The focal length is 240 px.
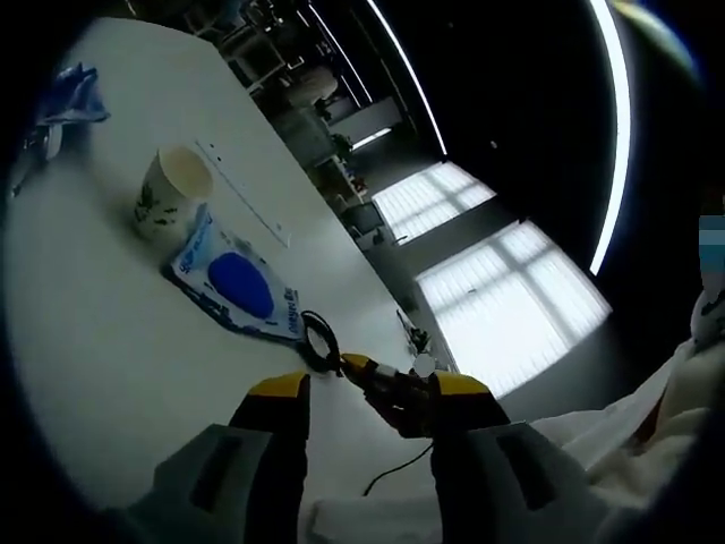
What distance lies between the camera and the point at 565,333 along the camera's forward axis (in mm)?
1707

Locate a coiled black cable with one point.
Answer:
(321, 341)

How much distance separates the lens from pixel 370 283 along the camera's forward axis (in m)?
1.110

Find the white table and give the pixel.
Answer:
[92, 341]

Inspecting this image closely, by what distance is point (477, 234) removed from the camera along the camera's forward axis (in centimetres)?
293.7

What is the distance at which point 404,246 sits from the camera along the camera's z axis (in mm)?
3341

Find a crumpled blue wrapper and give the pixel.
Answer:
(68,96)

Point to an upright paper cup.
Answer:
(170, 194)

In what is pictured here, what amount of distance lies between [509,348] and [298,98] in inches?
132.95

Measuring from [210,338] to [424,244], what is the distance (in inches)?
125.34

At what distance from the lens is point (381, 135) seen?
201.57 inches

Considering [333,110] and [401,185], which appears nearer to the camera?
[401,185]

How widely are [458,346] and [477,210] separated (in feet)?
6.674

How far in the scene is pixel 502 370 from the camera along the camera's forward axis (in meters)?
1.848

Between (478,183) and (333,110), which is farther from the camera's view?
(333,110)

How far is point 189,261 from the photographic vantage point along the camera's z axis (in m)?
0.199

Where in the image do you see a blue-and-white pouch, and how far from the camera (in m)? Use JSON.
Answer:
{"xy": [238, 289], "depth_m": 0.260}

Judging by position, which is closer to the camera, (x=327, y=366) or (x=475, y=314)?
(x=327, y=366)

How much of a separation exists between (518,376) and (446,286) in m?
1.342

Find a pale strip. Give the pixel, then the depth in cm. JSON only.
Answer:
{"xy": [242, 194], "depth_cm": 38.9}

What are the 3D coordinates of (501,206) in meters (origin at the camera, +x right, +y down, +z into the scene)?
(1.909, -0.903, 3.034)

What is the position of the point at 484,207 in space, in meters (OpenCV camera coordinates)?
(1.677, -0.896, 3.163)

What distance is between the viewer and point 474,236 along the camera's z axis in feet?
9.654
